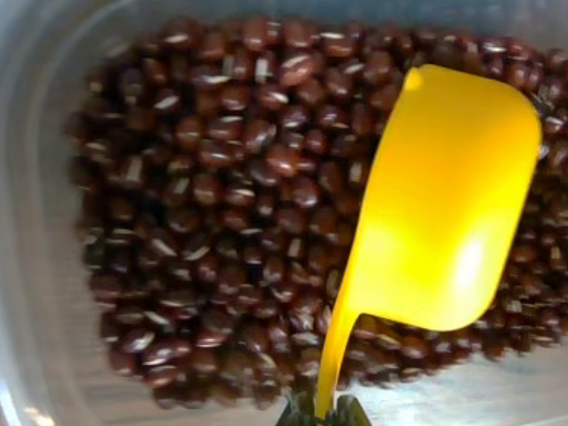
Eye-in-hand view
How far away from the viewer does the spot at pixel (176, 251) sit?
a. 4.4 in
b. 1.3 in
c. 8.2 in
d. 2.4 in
a
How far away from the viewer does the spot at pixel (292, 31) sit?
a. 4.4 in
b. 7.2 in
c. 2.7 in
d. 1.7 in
a
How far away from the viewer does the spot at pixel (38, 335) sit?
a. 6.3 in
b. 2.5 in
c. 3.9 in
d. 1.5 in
a
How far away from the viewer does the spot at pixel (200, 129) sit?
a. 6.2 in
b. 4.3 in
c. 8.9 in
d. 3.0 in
b
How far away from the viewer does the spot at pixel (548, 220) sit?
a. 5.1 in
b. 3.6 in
a
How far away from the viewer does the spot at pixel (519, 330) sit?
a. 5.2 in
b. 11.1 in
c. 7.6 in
a
